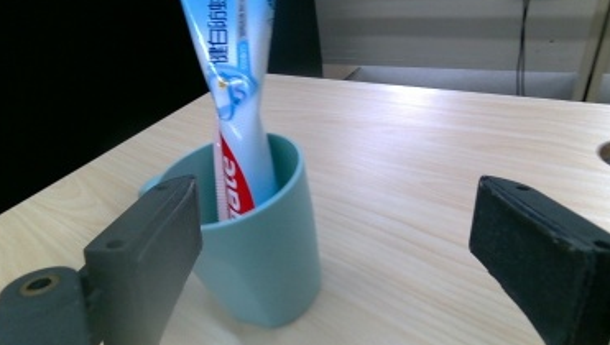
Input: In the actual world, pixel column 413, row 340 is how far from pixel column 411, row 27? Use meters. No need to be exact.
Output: 1.39 m
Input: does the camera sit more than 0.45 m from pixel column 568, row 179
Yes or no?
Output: No
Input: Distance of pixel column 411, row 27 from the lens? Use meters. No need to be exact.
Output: 1.38 m
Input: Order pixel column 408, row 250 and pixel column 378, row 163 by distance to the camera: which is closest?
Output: Pixel column 408, row 250
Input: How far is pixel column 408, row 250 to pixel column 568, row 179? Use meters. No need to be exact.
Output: 0.14 m
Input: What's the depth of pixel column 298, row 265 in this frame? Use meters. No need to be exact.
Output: 0.20 m
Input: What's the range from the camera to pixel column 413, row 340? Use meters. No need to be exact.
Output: 0.20 m
